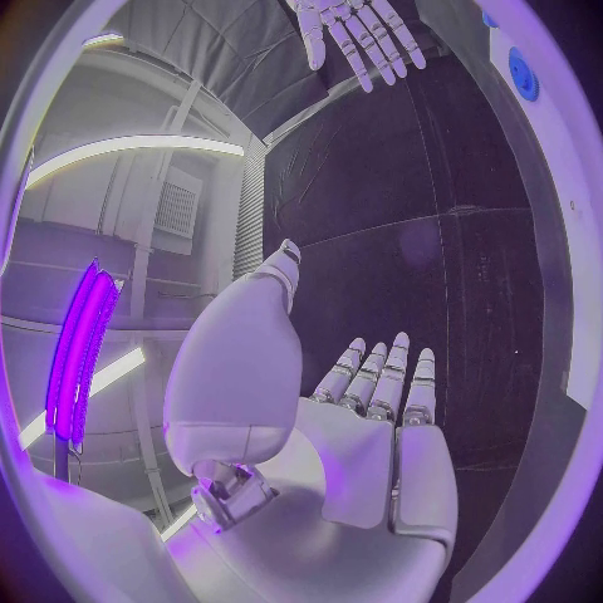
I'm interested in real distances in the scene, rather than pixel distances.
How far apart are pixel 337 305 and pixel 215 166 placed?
2.307 meters

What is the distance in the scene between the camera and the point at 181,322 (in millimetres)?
1673

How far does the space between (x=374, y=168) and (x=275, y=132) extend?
0.999 meters

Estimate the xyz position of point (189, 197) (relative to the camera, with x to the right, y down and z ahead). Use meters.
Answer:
(-1.400, -1.024, 1.652)

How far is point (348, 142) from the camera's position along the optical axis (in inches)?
28.22

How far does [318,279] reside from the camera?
32.43 inches

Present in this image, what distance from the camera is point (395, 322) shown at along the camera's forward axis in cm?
58.0

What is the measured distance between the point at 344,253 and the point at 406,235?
0.270 metres

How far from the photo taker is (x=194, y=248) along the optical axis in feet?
6.018

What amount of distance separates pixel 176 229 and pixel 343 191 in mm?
1882

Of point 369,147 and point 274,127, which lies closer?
point 369,147

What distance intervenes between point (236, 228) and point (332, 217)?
109.5cm

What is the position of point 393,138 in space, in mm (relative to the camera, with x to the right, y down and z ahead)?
(391, -578, 560)

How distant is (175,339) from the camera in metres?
1.493

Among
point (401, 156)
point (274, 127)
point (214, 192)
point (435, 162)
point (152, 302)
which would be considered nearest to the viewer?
point (435, 162)

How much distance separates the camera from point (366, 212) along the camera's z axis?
26.26 inches

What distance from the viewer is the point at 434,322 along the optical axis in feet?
1.592

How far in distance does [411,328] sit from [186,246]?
222.5 centimetres

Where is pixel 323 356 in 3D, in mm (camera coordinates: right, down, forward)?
(87, 196, 776)

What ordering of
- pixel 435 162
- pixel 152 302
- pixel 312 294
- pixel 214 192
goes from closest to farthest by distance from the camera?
1. pixel 435 162
2. pixel 312 294
3. pixel 152 302
4. pixel 214 192

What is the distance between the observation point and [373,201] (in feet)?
2.107

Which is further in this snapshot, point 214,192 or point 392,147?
point 214,192

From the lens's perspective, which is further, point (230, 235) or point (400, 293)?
point (230, 235)
